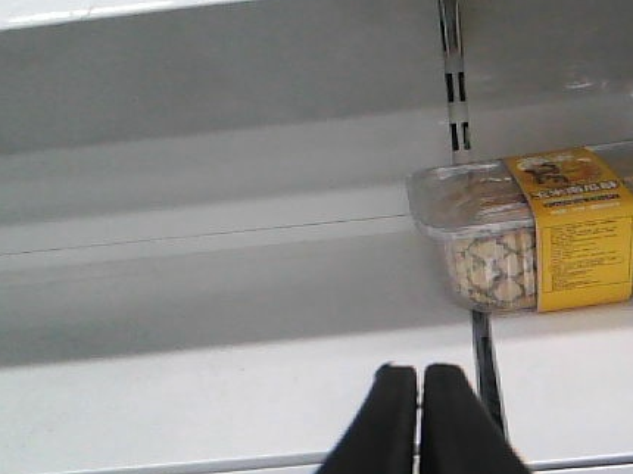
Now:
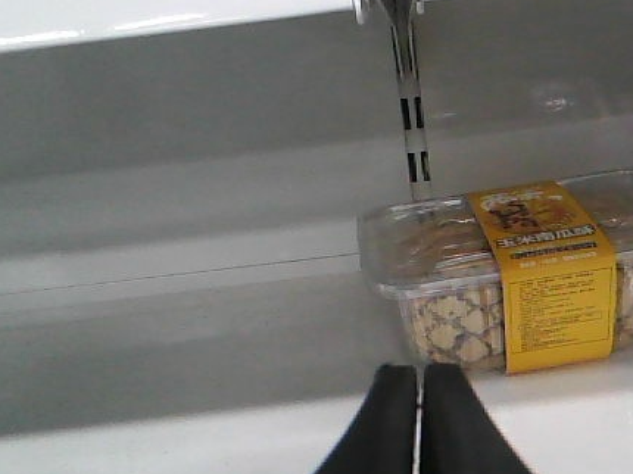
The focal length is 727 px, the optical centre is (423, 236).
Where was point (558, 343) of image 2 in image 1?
[584, 284]
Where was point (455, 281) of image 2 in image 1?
[494, 226]
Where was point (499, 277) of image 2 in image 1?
[533, 223]
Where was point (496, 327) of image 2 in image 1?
[529, 270]
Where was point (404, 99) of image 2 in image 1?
[448, 74]
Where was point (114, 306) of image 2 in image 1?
[186, 258]
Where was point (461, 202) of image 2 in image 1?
[499, 165]
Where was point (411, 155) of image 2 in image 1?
[454, 125]
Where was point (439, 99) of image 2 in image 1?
[480, 74]
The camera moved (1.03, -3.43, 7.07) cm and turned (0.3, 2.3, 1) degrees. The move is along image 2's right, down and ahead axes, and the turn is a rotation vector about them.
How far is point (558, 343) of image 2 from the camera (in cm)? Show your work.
Same point in image 1: (584, 284)
Lens distortion: small
Without the rotation = (584, 284) rotated by (-0.3, -2.3, -1) degrees = (555, 285)
Shift in y = 285 - 343 = -58 px
Pixels from centre = 285 - 236 = 49 px
Depth = (focal length × move down - pixels from centre × move ahead) / shift = (727 × (-3.43) - 49 × 7.07) / (-58) = (-2493.61 - 346.43) / (-58) = -2840.04 / (-58) = 49.0 cm
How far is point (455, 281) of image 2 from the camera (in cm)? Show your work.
Same point in image 1: (494, 226)
Lens distortion: small
Without the rotation = (494, 226) rotated by (-0.3, -2.3, -1) degrees = (464, 229)
Shift in y = 229 - 281 = -52 px
Pixels from centre = 229 - 236 = -7 px
Depth = (focal length × move down - pixels from centre × move ahead) / shift = (727 × (-3.43) - (-7) × 7.07) / (-52) = (-2493.61 - (-49.49)) / (-52) = -2444.12 / (-52) = 47.0 cm
